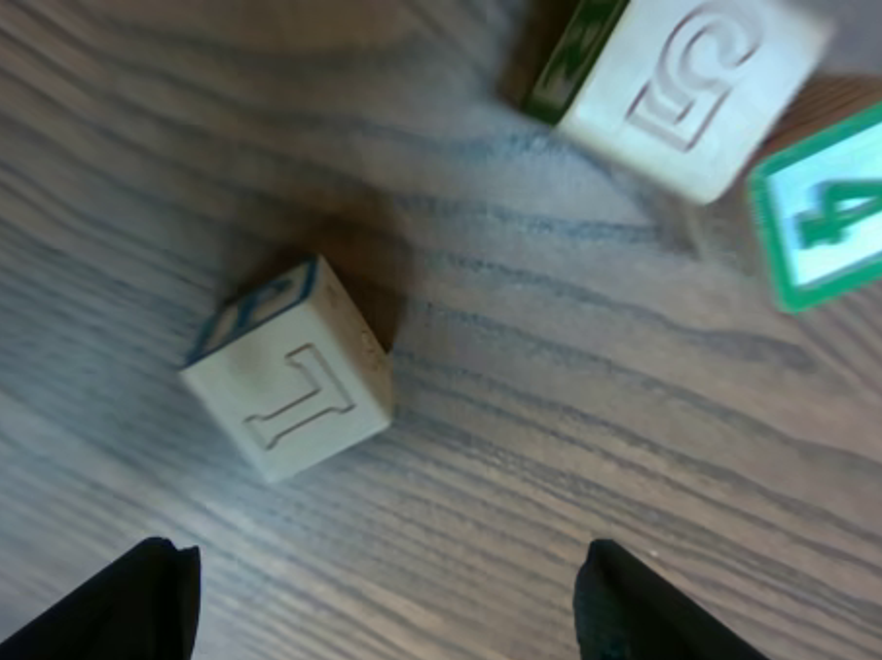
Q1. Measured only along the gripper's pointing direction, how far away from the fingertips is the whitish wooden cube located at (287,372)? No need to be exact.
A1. approximately 0.03 meters

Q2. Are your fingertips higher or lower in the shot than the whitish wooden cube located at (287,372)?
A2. lower

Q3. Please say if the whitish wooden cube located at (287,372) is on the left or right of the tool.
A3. left

